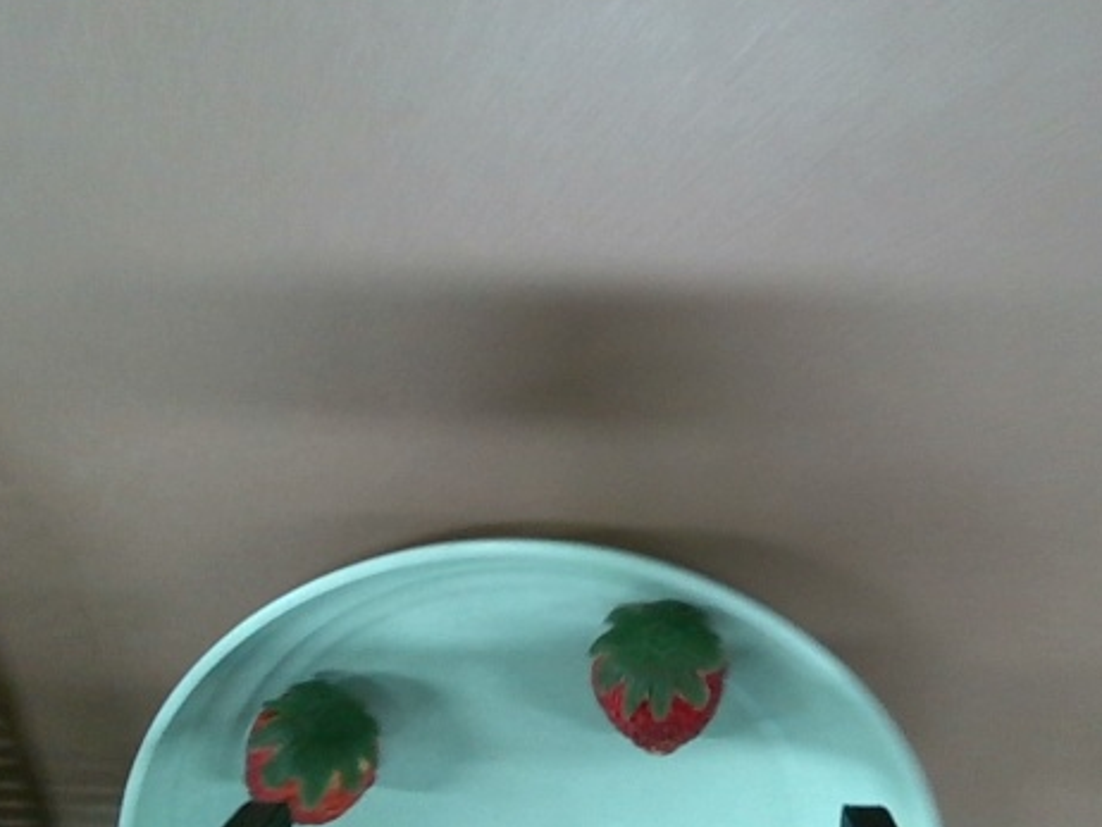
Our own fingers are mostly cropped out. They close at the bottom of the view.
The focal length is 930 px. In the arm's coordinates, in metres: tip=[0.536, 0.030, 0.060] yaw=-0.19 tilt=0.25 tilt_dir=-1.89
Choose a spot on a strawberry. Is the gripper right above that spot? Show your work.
Strawberry: at (659, 661)
Spot straight below the gripper: (588, 678)
Error right in the picture ≈ 0.016 m
Error up in the picture ≈ 0.006 m
Picture right, in the arm's axes = (cos(yaw), sin(yaw)) = (cos(-0.19), sin(-0.19)) = (0.982, -0.189)
Picture up, in the arm's axes = (-sin(yaw), cos(yaw)) = (0.189, 0.982)
Move = error right × picture right + error up × picture up = 0.016 × (0.982, -0.189) + 0.006 × (0.189, 0.982) = (0.017, 0.003) m
New position = tip + move = (0.536, 0.030) + (0.017, 0.003) = (0.553, 0.033) m
Distance to move = √(0.017² + 0.003²) = 0.017 m
Lined up (within 0.02 m)? 0.017 < 0.02, so yes
